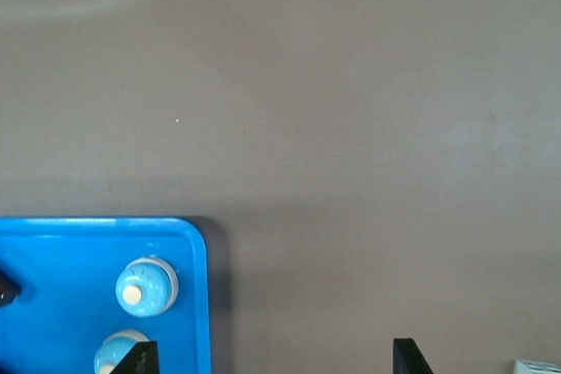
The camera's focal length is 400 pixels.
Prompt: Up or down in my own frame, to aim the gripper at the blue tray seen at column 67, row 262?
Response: Down

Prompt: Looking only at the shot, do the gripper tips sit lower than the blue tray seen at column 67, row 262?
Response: Yes

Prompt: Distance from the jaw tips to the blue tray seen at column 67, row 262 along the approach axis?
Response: Approx. 299 millimetres

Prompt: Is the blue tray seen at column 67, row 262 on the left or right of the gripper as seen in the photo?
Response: Left

